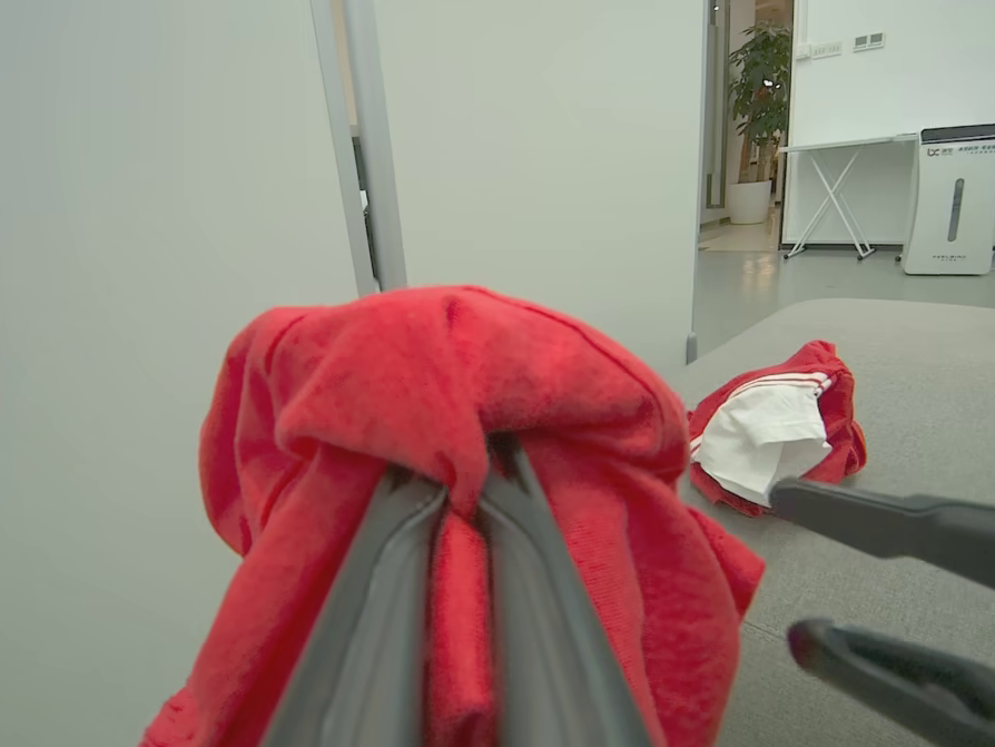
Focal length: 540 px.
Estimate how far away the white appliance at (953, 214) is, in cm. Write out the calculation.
True size ≈ 70.4 cm
Edges: (946, 274), (965, 126)
Apparent size = √((965 - 946)² + (274 - 126)²) = 149 px
Depth = focal length · true size / apparent size = 540 · 70.4 / 149 = 255.1 cm
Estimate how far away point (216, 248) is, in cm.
59.2
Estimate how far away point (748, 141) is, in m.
4.28
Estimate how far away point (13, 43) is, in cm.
43.7
